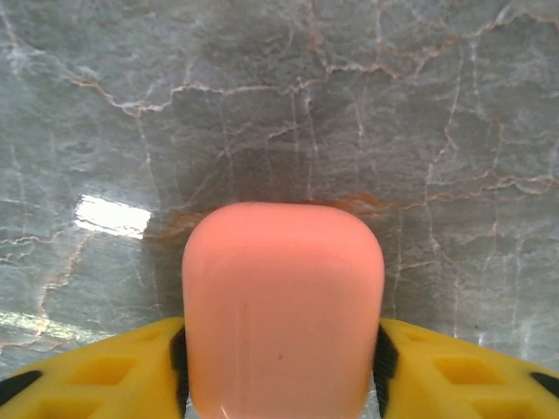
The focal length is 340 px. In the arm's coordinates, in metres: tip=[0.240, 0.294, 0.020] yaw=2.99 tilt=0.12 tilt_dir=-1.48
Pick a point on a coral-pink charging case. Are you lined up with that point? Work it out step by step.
Coral-pink charging case: pixel (283, 307)
Going straight down, the gripper lands at: (284, 335)
Gap right in the image ≈ 0.000 m
Gap up in the image ≈ 0.019 m
Image right, in the arm's axes = (cos(yaw), sin(yaw)) = (cos(2.99), sin(2.99)) = (-0.989, 0.151)
Image up, in the arm's axes = (-sin(yaw), cos(yaw)) = (-0.151, -0.989)
Move = gap right × image right + gap up × image up = 0.000 × (-0.989, 0.151) + 0.019 × (-0.151, -0.989) = (-0.003, -0.019) m
New position = tip + move = (0.240, 0.294) + (-0.003, -0.019) = (0.237, 0.275) m
Length of the move = √((-0.003)² + (-0.019)²) = 0.019 m
Lined up (within 0.02 m)? 0.019 < 0.02, so yes
